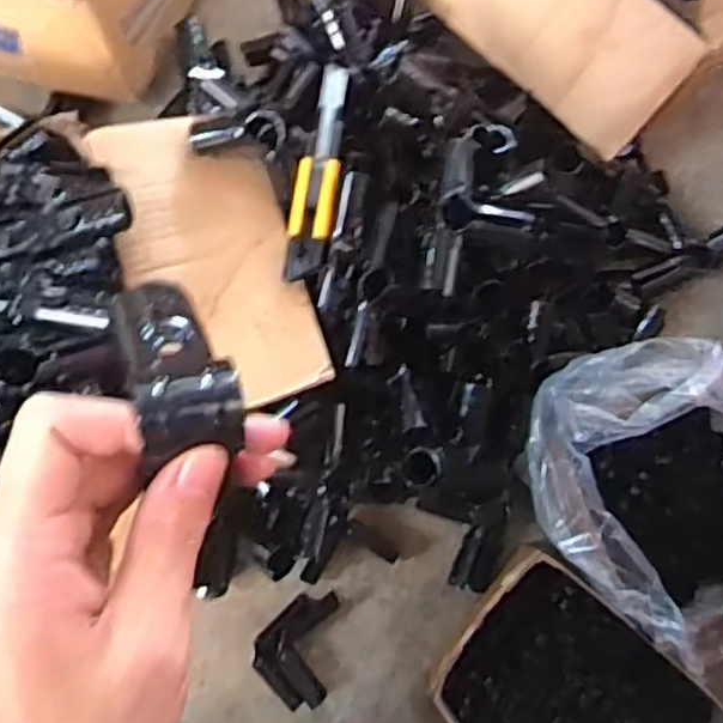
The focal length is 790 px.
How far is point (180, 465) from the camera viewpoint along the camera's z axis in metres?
0.256

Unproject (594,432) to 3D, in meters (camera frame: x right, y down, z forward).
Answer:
(0.182, 0.054, 0.608)

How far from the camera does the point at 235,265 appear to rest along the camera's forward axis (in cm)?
67.4

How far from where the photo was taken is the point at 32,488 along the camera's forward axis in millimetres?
239

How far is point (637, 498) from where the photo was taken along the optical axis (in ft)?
2.228

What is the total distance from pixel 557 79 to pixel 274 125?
28.2cm

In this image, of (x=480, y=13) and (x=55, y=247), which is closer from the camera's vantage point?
(x=55, y=247)

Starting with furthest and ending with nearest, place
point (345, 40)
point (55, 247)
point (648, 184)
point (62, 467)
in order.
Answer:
point (648, 184)
point (345, 40)
point (55, 247)
point (62, 467)

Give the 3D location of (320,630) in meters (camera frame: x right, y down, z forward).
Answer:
(-0.033, 0.229, 0.714)

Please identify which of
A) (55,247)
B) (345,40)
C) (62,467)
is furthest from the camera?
(345,40)

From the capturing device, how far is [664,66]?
66.7 cm

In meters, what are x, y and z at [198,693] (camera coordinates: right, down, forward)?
(-0.133, 0.275, 0.708)

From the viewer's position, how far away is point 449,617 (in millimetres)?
705

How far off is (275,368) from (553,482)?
236 mm

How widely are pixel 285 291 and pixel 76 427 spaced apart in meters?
0.413

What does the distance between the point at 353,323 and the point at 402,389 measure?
0.224ft

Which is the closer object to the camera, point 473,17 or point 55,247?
point 55,247

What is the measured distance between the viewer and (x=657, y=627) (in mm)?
589

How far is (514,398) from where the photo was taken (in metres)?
0.668

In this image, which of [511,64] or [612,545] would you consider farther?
[511,64]

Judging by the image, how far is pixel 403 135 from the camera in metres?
0.683

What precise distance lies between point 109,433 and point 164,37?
62.5 centimetres

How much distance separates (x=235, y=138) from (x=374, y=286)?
0.543ft
